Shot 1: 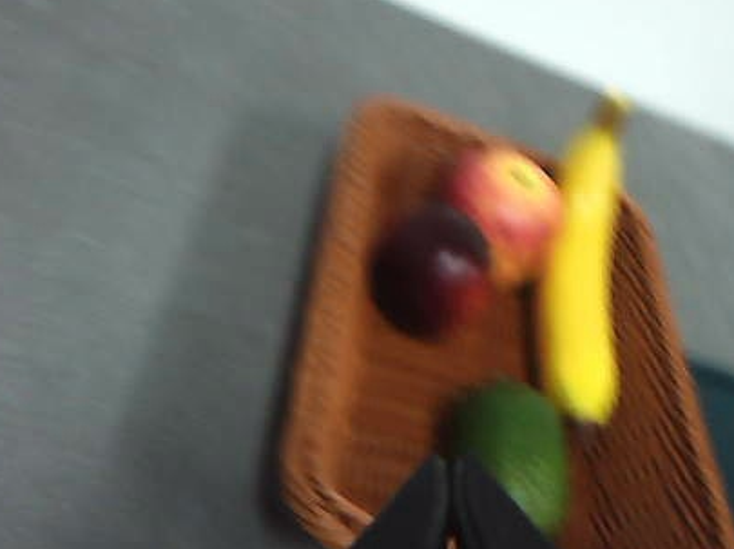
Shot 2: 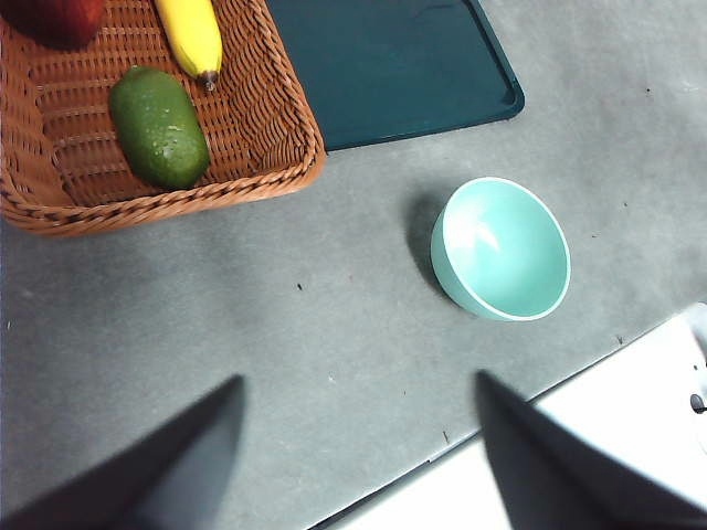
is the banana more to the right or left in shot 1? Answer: right
